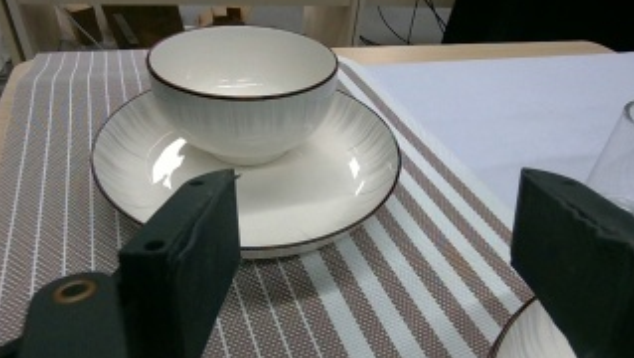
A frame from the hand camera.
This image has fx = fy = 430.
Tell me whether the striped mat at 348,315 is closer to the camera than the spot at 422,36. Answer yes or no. yes
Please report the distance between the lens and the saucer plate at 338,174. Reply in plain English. Estimated at 0.289m.
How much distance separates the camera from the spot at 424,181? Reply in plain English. 0.304m or so.
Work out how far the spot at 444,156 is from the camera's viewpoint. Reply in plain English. Close to 0.332m.
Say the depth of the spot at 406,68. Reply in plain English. I'd estimate 0.457m.
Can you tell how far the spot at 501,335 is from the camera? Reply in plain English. 0.165m or so.
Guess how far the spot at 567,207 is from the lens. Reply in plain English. Somewhere near 0.079m.
